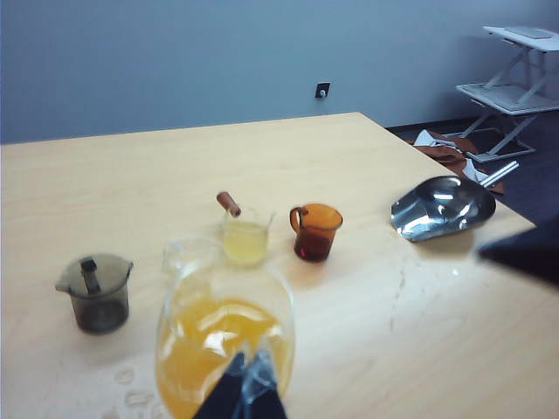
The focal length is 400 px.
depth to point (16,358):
0.36 m
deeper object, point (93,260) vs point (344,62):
point (344,62)
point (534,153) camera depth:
3.14 m
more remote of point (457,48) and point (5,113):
point (457,48)
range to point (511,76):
3.01 m
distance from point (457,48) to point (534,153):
1.11 m
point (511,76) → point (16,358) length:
3.48 m
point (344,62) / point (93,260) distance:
2.18 m
